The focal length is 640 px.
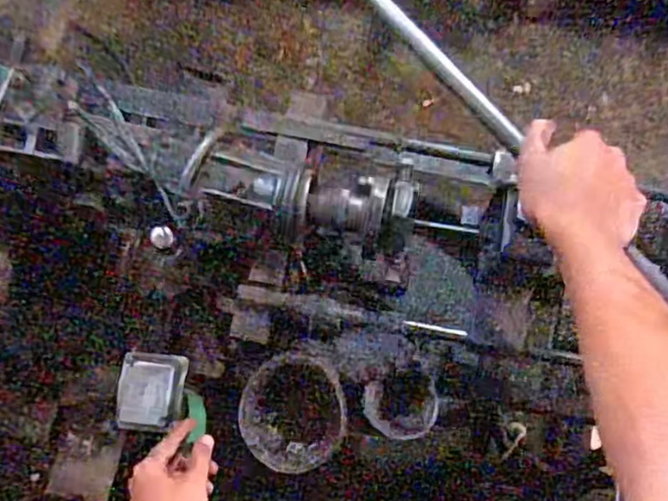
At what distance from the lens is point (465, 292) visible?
65.6 centimetres

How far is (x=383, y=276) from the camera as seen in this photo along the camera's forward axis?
68.2 centimetres

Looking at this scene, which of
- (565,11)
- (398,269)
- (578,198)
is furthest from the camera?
(565,11)

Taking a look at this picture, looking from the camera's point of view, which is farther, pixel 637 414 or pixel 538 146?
pixel 538 146

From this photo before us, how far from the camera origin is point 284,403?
0.69 m

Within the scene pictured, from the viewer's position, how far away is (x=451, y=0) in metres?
1.50

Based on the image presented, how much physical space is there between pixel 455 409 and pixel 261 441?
0.697 ft

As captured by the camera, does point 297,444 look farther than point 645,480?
Yes

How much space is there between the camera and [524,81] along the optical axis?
4.949 ft

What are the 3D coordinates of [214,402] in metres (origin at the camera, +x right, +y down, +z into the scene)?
(-0.129, 0.169, 0.705)

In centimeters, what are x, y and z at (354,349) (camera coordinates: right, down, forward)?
(2.3, 10.9, 68.5)

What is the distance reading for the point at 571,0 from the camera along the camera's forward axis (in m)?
1.45

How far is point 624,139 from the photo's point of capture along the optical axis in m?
1.46

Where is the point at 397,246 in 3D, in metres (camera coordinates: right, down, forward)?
(0.067, -0.002, 0.677)

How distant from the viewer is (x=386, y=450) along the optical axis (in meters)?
0.66

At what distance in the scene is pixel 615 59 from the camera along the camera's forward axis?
1.47m

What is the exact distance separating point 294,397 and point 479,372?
20.0 centimetres

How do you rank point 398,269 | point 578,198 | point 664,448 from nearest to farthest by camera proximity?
point 664,448
point 578,198
point 398,269

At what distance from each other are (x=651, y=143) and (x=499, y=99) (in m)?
0.36

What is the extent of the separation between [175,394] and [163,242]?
6.92 inches

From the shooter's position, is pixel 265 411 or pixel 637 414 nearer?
pixel 637 414

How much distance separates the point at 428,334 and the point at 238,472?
253 millimetres

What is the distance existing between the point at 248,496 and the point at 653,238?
557mm
